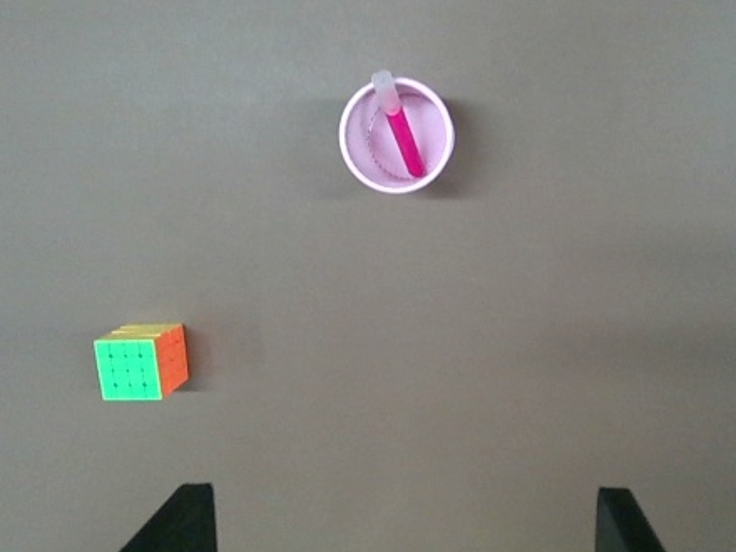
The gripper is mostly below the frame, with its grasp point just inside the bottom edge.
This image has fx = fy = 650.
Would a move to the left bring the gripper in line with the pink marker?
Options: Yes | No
Yes
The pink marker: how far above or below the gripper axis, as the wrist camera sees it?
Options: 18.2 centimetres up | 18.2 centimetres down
18.2 centimetres up
